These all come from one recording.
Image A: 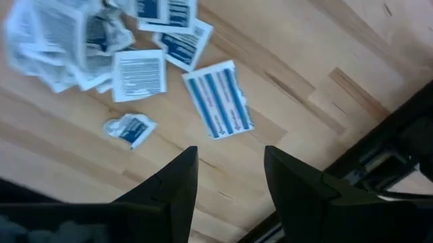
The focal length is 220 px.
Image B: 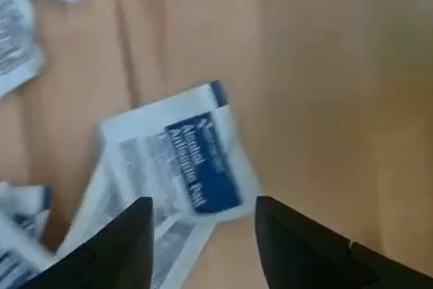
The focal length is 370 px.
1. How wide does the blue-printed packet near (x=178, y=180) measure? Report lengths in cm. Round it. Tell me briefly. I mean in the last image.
Around 5 cm, I'd say.
